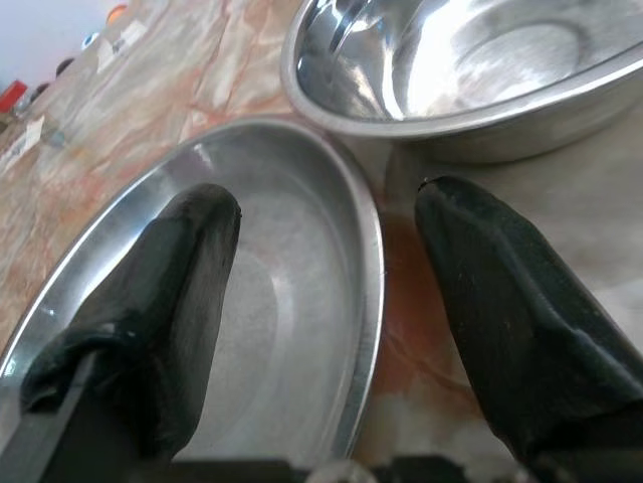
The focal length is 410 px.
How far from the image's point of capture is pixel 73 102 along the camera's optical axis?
22.18 inches

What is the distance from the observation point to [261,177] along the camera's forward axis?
180 millimetres

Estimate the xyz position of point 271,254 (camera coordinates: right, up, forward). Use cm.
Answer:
(-1.9, -0.7, 16.4)

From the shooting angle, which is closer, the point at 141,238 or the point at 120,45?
the point at 141,238

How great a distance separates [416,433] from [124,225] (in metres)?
0.176

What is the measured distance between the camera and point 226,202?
96 millimetres

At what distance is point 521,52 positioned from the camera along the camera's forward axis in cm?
13.4

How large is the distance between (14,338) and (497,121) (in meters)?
0.227

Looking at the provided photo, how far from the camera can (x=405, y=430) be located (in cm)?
10.2

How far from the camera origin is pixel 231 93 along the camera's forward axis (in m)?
0.268

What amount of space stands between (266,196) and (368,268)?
3.28 inches

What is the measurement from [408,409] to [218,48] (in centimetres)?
31.9

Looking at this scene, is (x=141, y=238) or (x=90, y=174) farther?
(x=90, y=174)

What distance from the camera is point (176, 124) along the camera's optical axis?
0.965 feet

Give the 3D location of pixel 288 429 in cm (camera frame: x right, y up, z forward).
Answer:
(-0.9, -5.9, 12.3)

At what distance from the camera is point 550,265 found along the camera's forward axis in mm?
63

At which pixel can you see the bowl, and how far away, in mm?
(452, 60), 152 mm

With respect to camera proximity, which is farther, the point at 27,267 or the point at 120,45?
the point at 120,45
